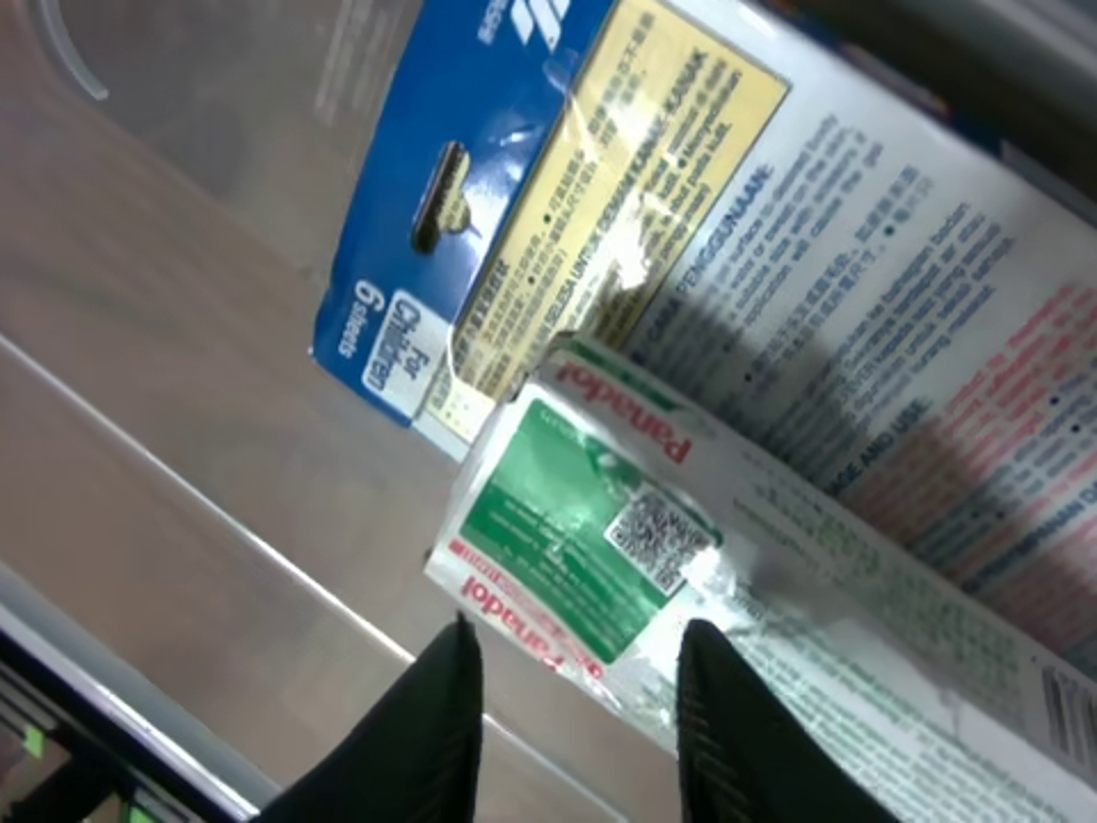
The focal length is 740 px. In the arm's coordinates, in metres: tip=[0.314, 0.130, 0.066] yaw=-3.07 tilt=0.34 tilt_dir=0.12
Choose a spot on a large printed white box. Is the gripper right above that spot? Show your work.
Large printed white box: pixel (997, 458)
Going straight down, the gripper lands at: (621, 587)
Gap right in the picture: about 0.050 m
Gap up in the picture: about 0.020 m
Picture right, in the arm's axes = (cos(yaw), sin(yaw)) = (cos(-3.07), sin(-3.07)) = (-0.997, -0.072)
Picture up, in the arm's axes = (-sin(yaw), cos(yaw)) = (0.072, -0.997)
Move = gap right * picture right + gap up * picture up = 0.050 * (-0.997, -0.072) + 0.020 * (0.072, -0.997) = (-0.048, -0.024) m
Target = tip + move = (0.314, 0.130) + (-0.048, -0.024) = (0.266, 0.106) m
Length of the move = sqrt((-0.048)^2 + (-0.024)^2) = 0.054 m
Lined up (within 0.02 m)? 0.054 >= 0.02, so no
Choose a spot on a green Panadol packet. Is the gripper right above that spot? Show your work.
Green Panadol packet: pixel (574, 538)
Going straight down, the gripper lands at: (621, 587)
Gap right in the picture: about -0.009 m
Gap up in the picture: about 0.006 m
Picture right, in the arm's axes = (cos(yaw), sin(yaw)) = (cos(-3.07), sin(-3.07)) = (-0.997, -0.072)
Picture up, in the arm's axes = (-sin(yaw), cos(yaw)) = (0.072, -0.997)
Move = gap right * picture right + gap up * picture up = -0.009 * (-0.997, -0.072) + 0.006 * (0.072, -0.997) = (0.009, -0.005) m
Target = tip + move = (0.314, 0.130) + (0.009, -0.005) = (0.323, 0.125) m
Length of the move = sqrt(0.009^2 + (-0.005)^2) = 0.010 m
Lined up (within 0.02 m)? 0.010 < 0.02, so yes
